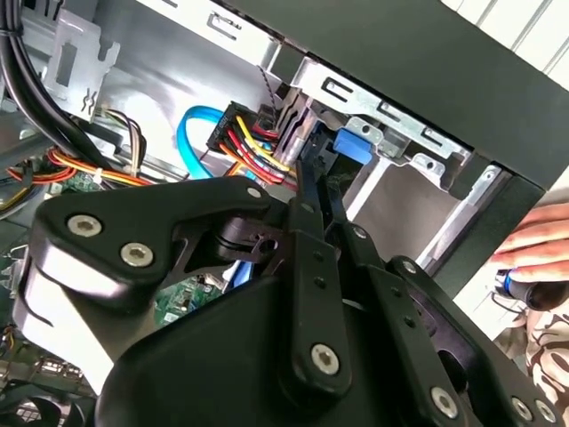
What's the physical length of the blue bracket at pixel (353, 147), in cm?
1.7 cm
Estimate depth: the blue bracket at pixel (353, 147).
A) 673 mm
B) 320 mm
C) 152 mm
C) 152 mm
